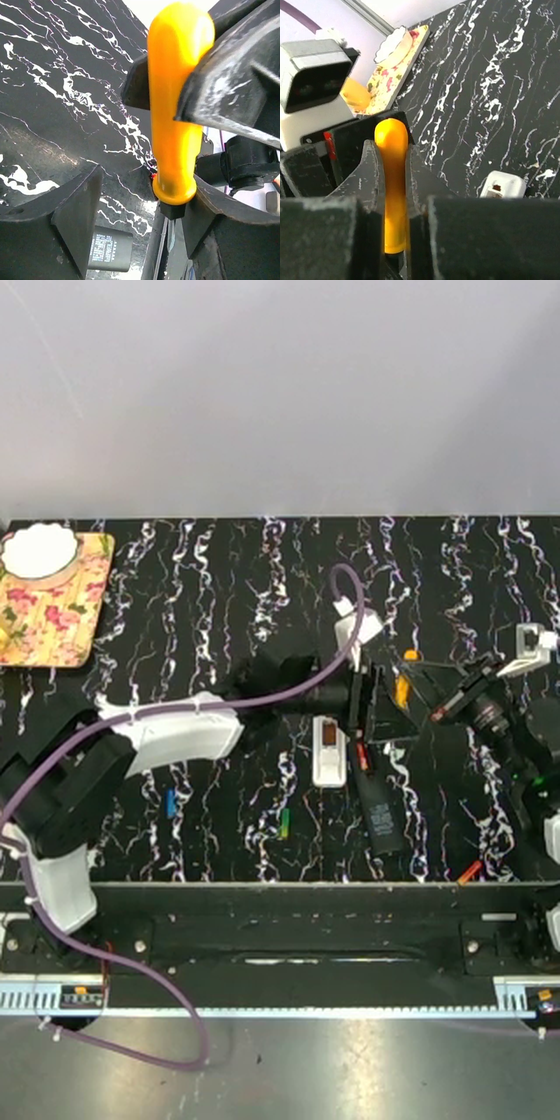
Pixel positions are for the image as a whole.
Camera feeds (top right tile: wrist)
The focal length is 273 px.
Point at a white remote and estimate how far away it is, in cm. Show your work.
Location: (502, 185)
Edge pixels: (484, 184), (526, 184)
Size in pixels = 526 - 484 = 42 px
Physical size ~ 5.0 cm
Distance = focal length * physical size / size in pixels = 273 * 5.0 / 42 = 32.5 cm
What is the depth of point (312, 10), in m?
0.828
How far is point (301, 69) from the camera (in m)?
0.149
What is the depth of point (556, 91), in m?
0.350
